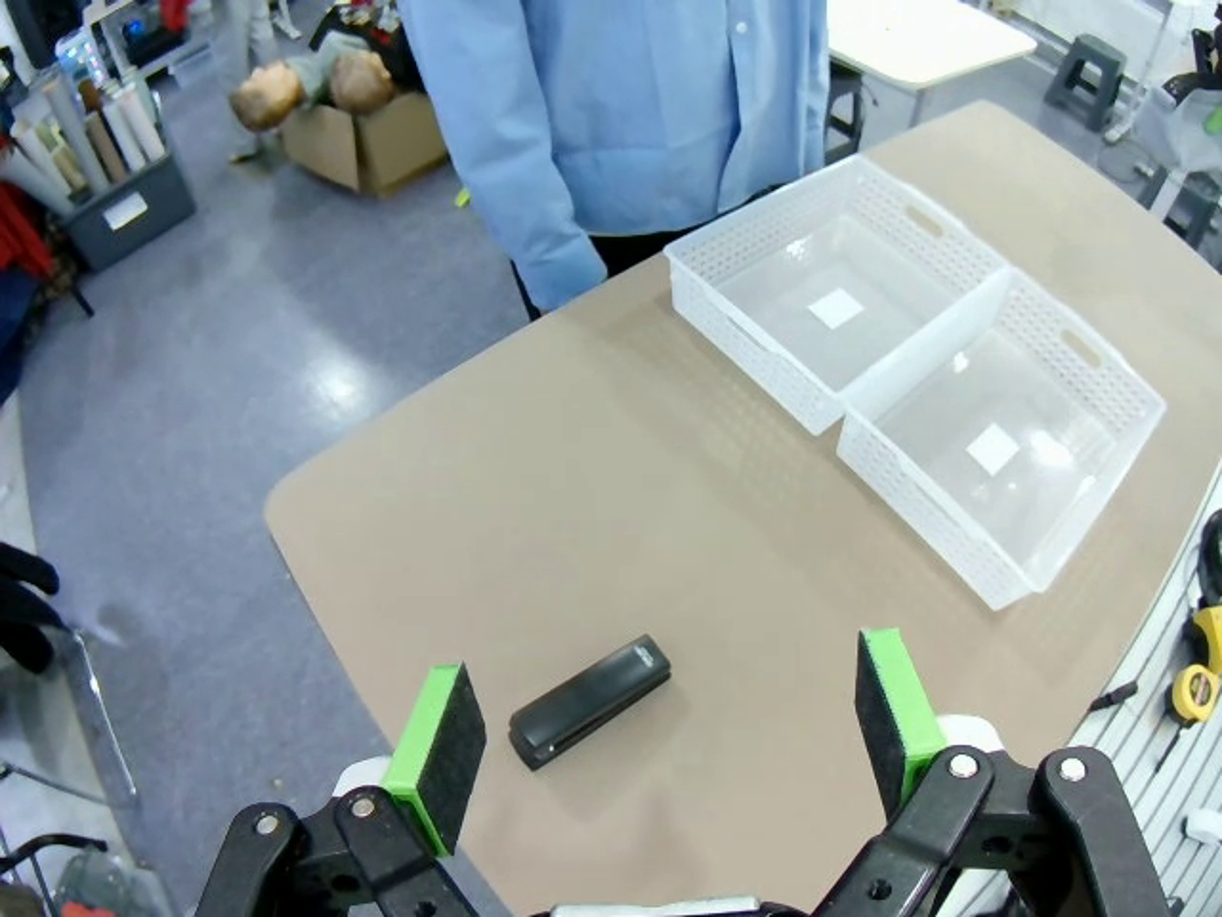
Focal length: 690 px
Input: Along its longest axis, how long is the stapler? Report lengths in inches.
Output: Approx. 4.7 inches
Input: I want to know how far the stapler is from the camera. Report lengths in inches.
Output: Approx. 17.1 inches
